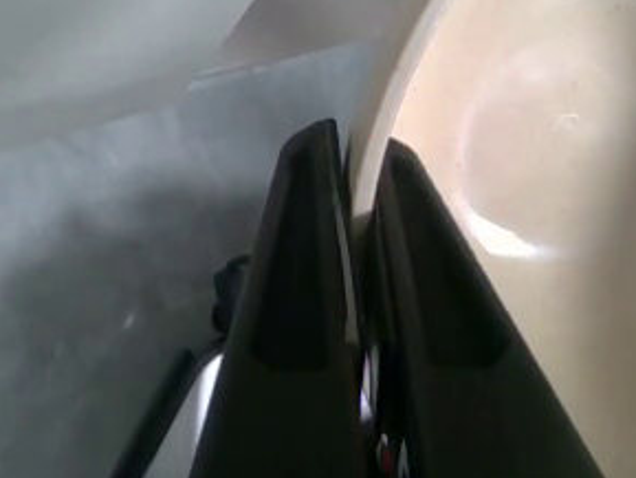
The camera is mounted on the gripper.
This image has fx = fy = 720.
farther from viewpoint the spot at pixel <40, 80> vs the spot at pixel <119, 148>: the spot at pixel <119, 148>
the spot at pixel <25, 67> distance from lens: 33.7 cm
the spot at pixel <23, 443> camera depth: 66.9 cm
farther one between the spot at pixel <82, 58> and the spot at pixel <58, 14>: the spot at pixel <82, 58>
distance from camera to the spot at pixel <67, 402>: 68.6 cm
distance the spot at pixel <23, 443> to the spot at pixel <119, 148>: 29.4 cm
